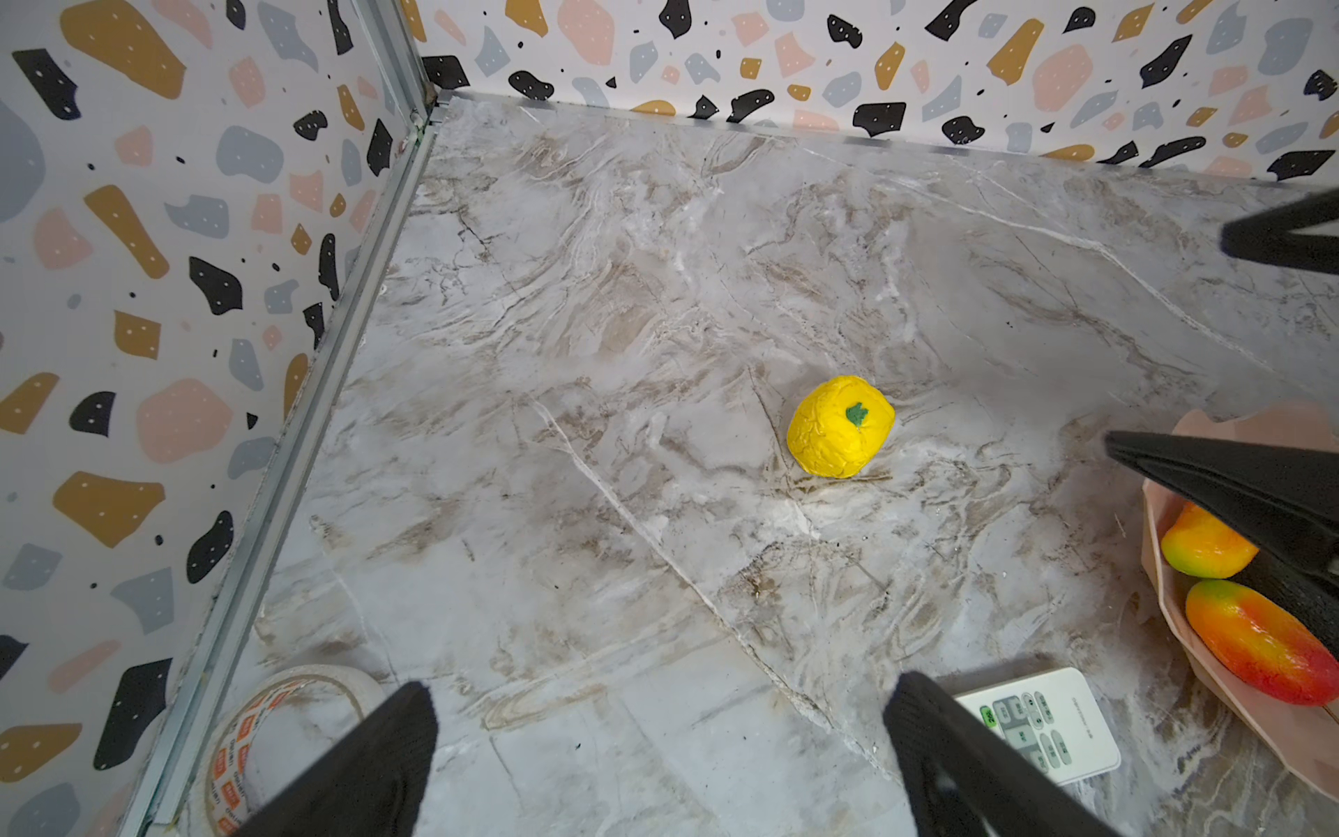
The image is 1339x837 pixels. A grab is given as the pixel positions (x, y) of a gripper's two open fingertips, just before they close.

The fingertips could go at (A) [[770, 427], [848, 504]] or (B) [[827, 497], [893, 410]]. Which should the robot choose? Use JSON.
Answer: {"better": "B", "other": "slips"}

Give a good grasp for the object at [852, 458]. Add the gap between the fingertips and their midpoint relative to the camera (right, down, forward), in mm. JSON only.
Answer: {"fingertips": [[790, 391], [881, 470]], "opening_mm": 82, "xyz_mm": [126, -7, 339]}

